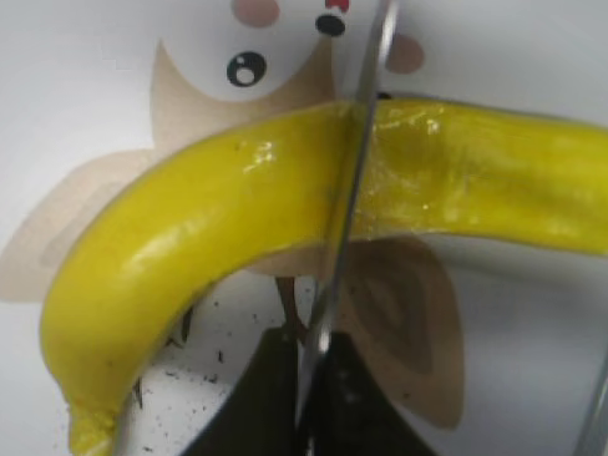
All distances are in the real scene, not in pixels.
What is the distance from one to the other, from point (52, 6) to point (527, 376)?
16.1cm

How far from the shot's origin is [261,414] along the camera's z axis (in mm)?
87

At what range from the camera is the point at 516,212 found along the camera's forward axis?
0.139 meters

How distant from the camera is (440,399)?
0.175m

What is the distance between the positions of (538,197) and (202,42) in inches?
3.55

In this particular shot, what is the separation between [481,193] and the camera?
137mm

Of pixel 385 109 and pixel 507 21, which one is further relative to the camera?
pixel 507 21

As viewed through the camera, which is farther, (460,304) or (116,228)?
(460,304)

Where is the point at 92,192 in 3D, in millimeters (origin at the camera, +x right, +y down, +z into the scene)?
(-55, -9, 160)

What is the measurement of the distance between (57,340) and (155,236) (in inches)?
1.25

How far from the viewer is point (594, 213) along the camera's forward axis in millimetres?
140

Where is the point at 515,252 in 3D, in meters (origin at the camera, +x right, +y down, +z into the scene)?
(0.058, 0.007, 0.170)

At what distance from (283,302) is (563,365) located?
0.268 feet

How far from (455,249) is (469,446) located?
5.7 cm

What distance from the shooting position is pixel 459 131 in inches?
5.38

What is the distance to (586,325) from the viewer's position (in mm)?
174

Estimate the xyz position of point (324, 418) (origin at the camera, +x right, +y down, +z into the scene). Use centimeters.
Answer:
(0.3, 2.9, 9.5)

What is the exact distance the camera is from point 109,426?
0.147m

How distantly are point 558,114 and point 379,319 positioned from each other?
7.4 cm

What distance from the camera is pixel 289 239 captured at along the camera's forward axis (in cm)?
13.6

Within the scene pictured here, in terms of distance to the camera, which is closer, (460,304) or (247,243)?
(247,243)
